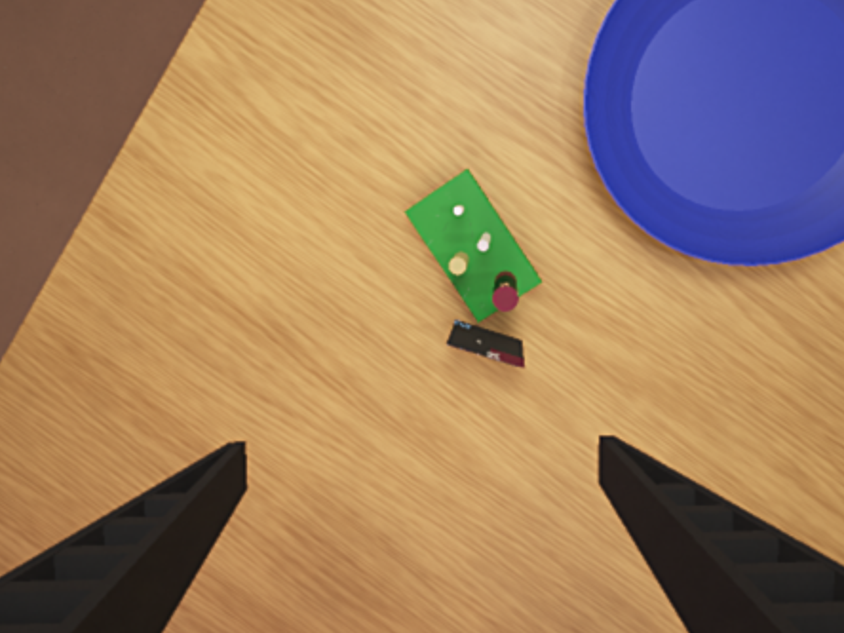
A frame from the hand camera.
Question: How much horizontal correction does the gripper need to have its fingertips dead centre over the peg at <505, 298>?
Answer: around 2.3 cm

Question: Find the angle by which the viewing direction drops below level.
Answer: around 74 degrees

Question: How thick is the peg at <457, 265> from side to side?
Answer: around 0.9 cm

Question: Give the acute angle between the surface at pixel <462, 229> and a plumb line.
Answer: around 90 degrees

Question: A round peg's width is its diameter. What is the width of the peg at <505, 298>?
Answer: around 1.3 cm

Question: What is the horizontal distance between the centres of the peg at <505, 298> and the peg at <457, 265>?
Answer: around 2.8 cm

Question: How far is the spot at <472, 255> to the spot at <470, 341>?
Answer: around 4.9 cm

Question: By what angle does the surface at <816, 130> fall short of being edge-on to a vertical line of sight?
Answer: around 90 degrees

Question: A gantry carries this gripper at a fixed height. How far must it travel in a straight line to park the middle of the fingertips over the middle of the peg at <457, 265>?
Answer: around 2.5 cm

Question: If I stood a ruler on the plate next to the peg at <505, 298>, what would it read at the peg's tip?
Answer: around 4.9 cm

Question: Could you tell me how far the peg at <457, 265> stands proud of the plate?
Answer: around 2.4 cm

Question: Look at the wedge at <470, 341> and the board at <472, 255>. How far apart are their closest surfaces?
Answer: around 0.5 cm

